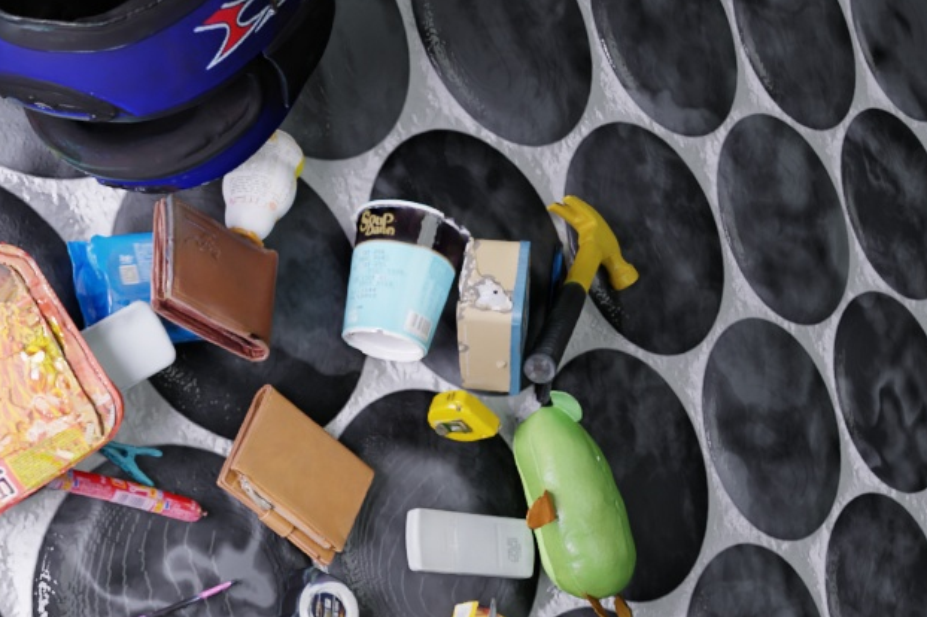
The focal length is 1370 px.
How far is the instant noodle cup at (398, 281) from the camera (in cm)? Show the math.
Opposite edges: (421, 203), (371, 357)
Actual size across the view ≈ 14.6 cm
Size in pixels = √((421 - 371)² + (357 - 203)²) = 162 px
Distance = focal length · actual size / size in pixels = 1370 · 14.6 / 162 = 123.5 cm
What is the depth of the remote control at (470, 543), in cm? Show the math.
Opposite edges: (405, 539), (535, 548)
Actual size across the view ≈ 12.3 cm
Size in pixels = √((535 - 405)² + (548 - 539)²) = 130 px
Distance = focal length · actual size / size in pixels = 1370 · 12.3 / 130 = 129.6 cm
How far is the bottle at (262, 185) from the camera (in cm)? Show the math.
Opposite edges: (296, 142), (227, 227)
Actual size across the view ≈ 9.5 cm
Size in pixels = √((296 - 227)² + (227 - 142)²) = 109 px
Distance = focal length · actual size / size in pixels = 1370 · 9.5 / 109 = 119.4 cm
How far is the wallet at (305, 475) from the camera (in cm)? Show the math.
Opposite edges: (238, 431), (354, 525)
Actual size across the view ≈ 12.8 cm
Size in pixels = √((354 - 238)² + (525 - 431)²) = 149 px
Distance = focal length · actual size / size in pixels = 1370 · 12.8 / 149 = 117.7 cm
